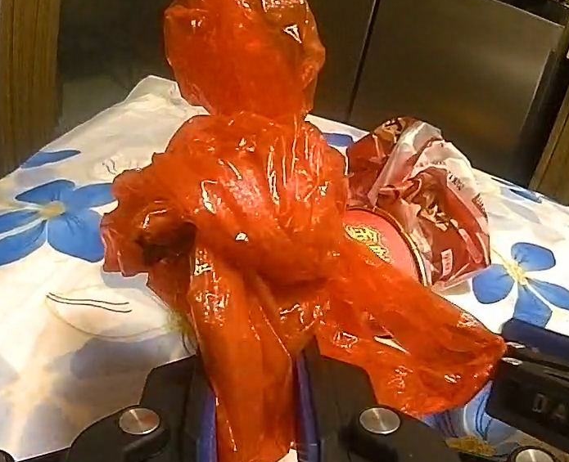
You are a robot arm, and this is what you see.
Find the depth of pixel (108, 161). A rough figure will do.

That's 33 centimeters.

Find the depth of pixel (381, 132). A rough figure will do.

That's 31 centimeters.

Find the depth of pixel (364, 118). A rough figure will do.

That's 102 centimeters.

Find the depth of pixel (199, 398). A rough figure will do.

That's 9 centimeters.

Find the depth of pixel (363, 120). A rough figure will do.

That's 102 centimeters.

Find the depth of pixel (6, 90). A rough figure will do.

That's 85 centimeters.

